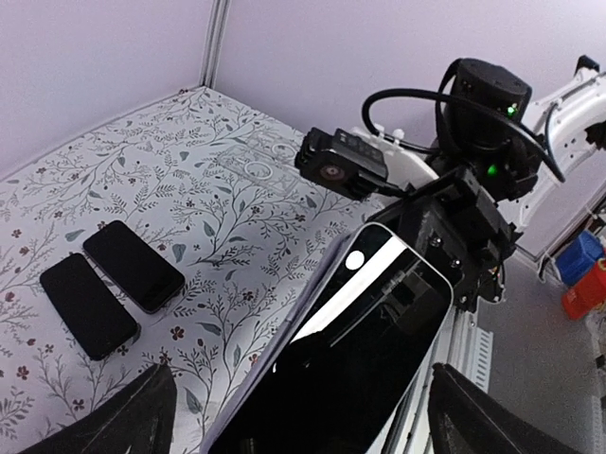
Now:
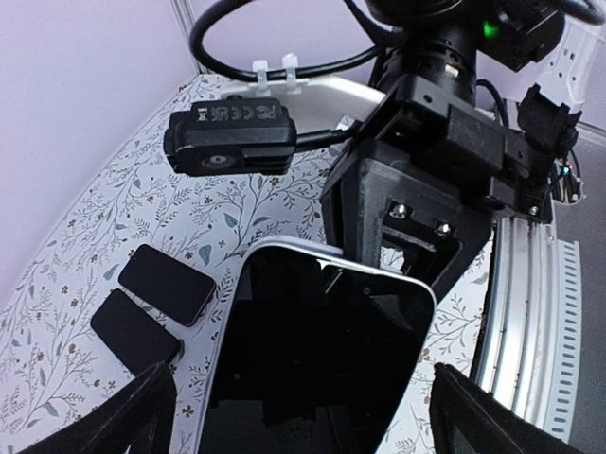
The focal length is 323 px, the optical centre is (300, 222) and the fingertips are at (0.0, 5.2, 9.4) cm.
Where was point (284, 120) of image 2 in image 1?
[384, 165]
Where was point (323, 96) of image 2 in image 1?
[403, 163]
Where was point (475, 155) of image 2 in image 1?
[487, 220]
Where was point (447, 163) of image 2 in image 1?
[467, 223]
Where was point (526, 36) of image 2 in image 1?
[515, 182]
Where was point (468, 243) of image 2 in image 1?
[467, 276]
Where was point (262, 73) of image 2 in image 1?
[383, 133]
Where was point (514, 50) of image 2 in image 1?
[503, 188]
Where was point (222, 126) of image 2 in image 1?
[353, 150]
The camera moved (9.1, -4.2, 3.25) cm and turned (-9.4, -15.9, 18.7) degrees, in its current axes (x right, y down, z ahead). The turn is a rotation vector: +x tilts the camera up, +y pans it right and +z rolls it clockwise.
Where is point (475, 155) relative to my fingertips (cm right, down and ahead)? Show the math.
Match in image 1: (487, 220)
Lens distortion: too large to triangulate
Depth ≈ 9.9 cm
Right of the camera ≈ 6.1 cm
Down from the camera ≈ -2.3 cm
Offset = (right, down, depth) - fingertips = (6.1, -2.3, 9.9) - (0.0, 5.2, 9.4) = (6.1, -7.5, 0.5) cm
Between the fingers? no
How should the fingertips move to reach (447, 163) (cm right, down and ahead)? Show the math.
Match in image 1: (467, 223)
Lens distortion: too large to triangulate
Depth ≈ 10.9 cm
Right of the camera ≈ 5.4 cm
Down from the camera ≈ -2.2 cm
Offset = (right, down, depth) - fingertips = (5.4, -2.2, 10.9) - (0.0, 5.2, 9.4) = (5.4, -7.4, 1.5) cm
Between the fingers? no
